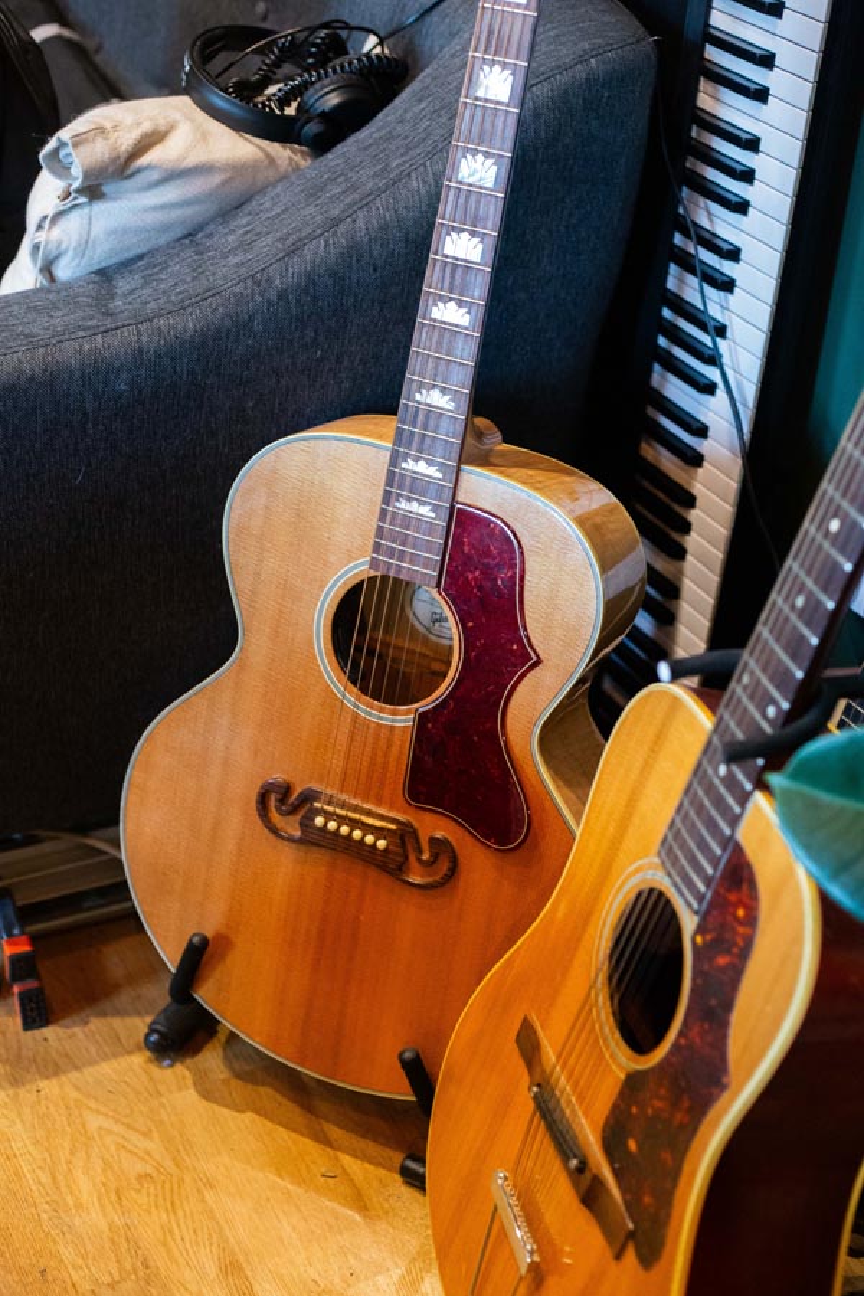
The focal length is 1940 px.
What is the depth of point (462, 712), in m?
1.991
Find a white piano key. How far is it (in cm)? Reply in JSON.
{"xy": [759, 128], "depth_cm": 207.8}
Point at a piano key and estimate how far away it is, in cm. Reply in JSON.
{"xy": [759, 110], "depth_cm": 207.3}
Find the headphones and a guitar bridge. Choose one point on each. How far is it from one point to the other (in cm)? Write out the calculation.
Headphones: at (290, 82), depth ≈ 231.0 cm
Guitar bridge: at (356, 833), depth ≈ 205.9 cm
Gap in the image plane ≈ 87.2 cm
Depth gap = 231.0 − 205.9 = 25.1 cm
Straight-line distance = √(gap in the image plane² + depth gap²) = √(87.2² + 25.1²) = 90.7 cm
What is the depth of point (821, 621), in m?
1.516
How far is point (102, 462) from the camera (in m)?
2.093
